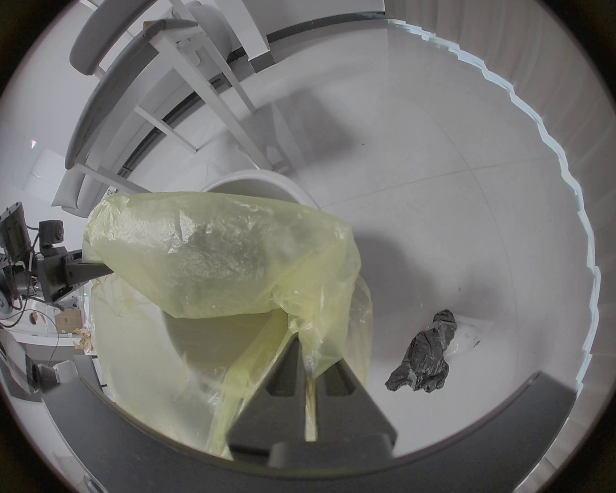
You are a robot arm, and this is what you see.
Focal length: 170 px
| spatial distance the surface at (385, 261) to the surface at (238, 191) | 0.30 m |
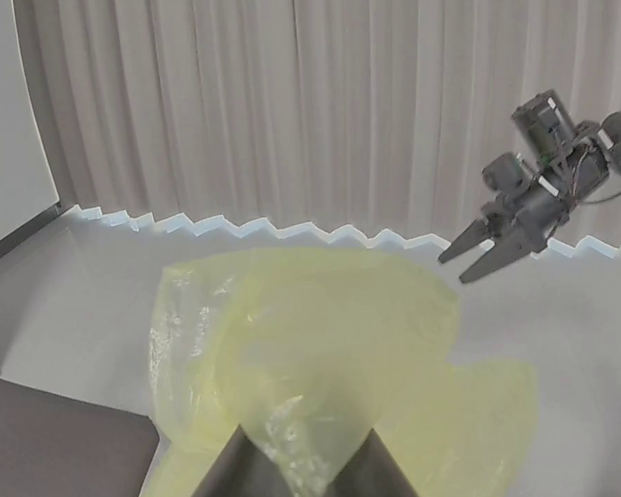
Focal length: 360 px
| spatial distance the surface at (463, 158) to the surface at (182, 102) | 1.24 m |
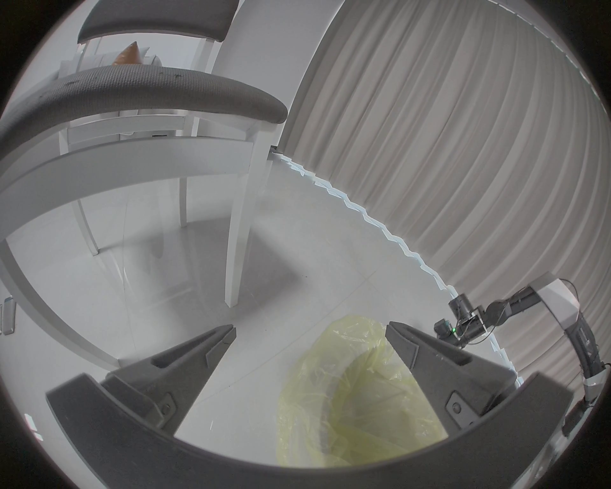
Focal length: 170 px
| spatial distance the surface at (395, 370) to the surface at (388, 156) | 1.39 m |
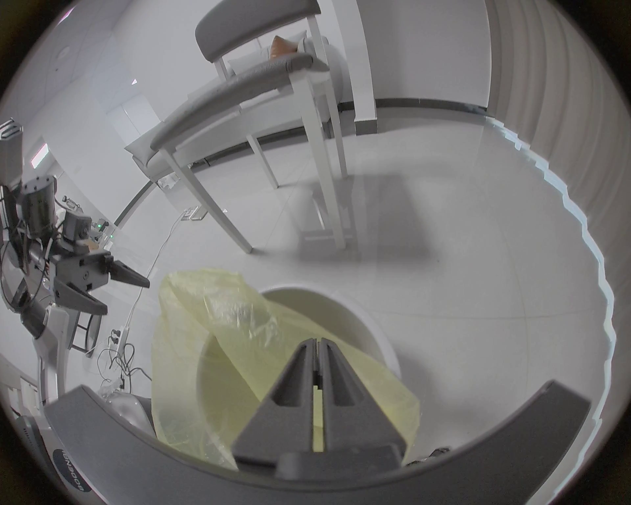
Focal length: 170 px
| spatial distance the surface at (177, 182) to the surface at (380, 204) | 2.20 m |
